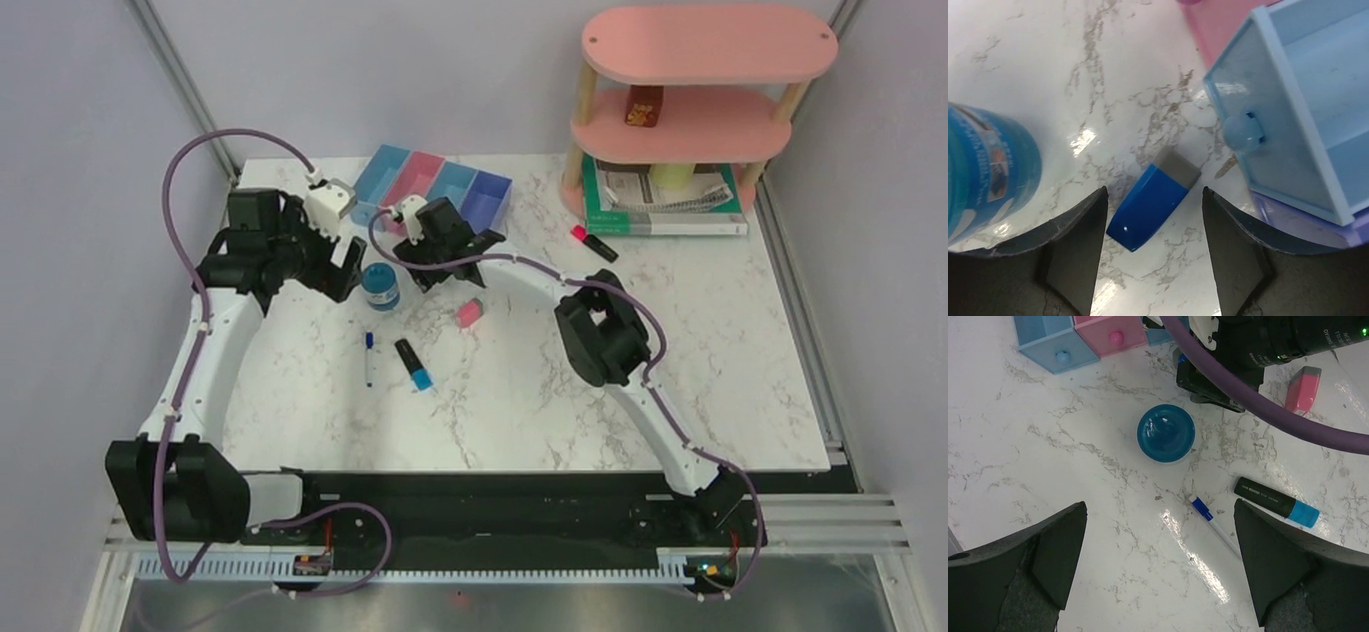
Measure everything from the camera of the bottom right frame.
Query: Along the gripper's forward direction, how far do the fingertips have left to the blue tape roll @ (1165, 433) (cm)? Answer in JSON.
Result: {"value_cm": 13.4}
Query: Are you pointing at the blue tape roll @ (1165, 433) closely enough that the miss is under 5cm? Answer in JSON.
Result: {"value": false}
